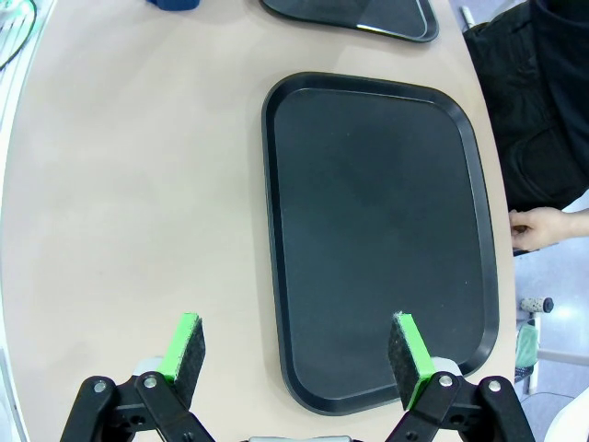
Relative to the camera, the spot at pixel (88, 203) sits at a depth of 26.8 cm.
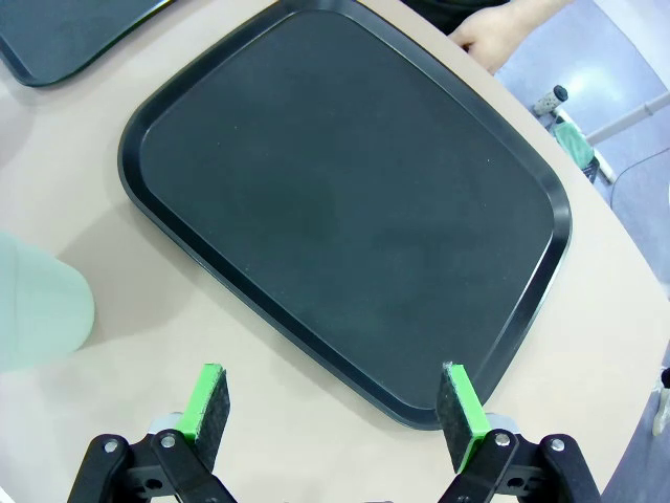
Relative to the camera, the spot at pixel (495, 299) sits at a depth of 29.0 cm.
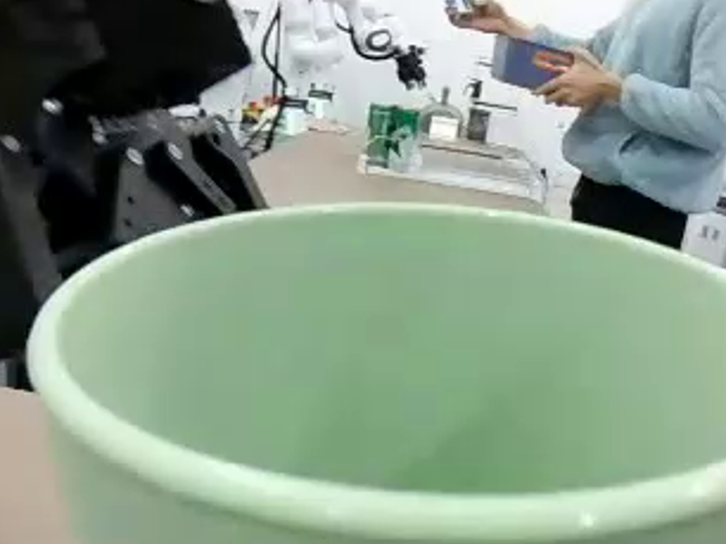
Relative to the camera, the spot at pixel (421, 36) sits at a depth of 358.2 cm.
